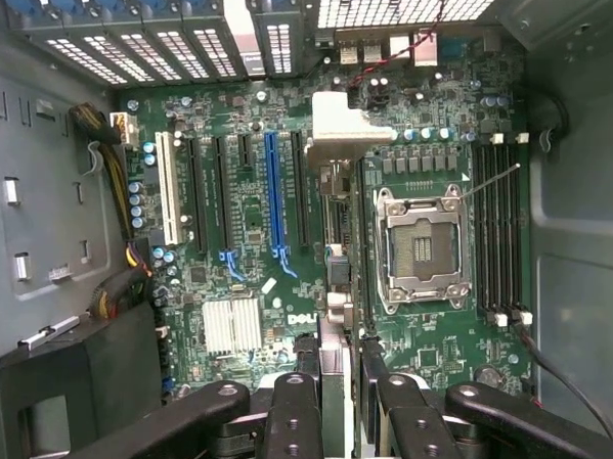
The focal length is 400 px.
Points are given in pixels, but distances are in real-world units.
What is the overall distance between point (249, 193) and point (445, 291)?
0.581 feet

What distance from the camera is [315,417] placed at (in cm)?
9.2

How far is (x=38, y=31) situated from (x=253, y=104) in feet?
0.475

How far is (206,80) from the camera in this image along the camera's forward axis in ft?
1.013

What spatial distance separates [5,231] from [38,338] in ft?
0.187

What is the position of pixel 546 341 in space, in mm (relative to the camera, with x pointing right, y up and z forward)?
(192, -90, 315)

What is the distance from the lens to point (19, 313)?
0.656 ft

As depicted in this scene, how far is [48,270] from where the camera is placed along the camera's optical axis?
0.225m

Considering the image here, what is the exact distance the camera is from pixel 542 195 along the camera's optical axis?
313 mm

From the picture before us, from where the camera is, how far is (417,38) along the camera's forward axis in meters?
0.287

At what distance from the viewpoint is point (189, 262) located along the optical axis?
324mm

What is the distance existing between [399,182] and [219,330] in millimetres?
185

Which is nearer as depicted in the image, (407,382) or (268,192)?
(407,382)

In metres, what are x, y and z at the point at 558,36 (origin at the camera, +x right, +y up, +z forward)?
(0.156, 0.120, 0.244)

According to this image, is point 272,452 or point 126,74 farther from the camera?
point 126,74

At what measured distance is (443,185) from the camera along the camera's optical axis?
0.322 meters

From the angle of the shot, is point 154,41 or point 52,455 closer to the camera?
point 52,455
